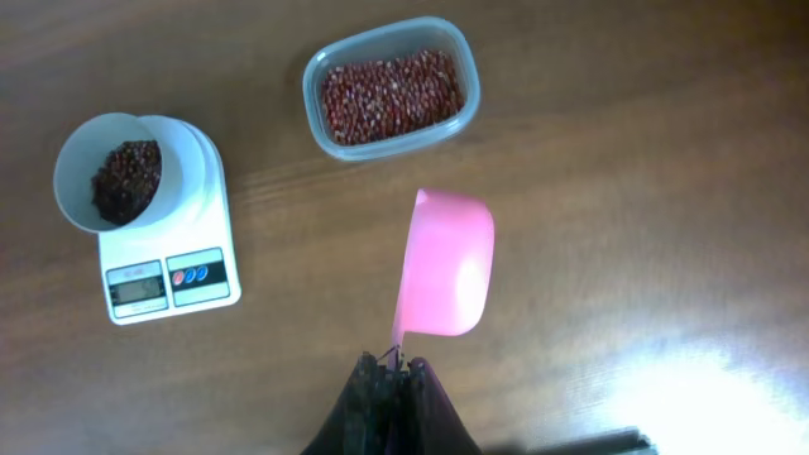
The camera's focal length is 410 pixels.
The photo shows the bowl seen at (397,39), relative to the scale seen at (170,276), on the right.
Toward the scale seen at (170,276), the bowl seen at (397,39) must move in the image in this vertical direction: down.
